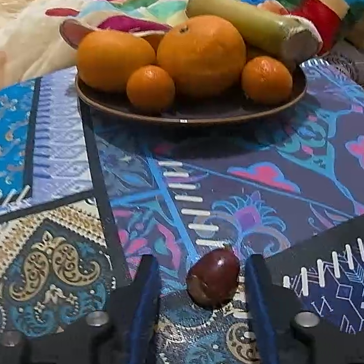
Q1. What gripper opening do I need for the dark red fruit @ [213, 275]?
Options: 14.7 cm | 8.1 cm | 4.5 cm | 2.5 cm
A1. 2.5 cm

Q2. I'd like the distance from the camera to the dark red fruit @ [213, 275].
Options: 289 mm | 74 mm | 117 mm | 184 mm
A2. 117 mm

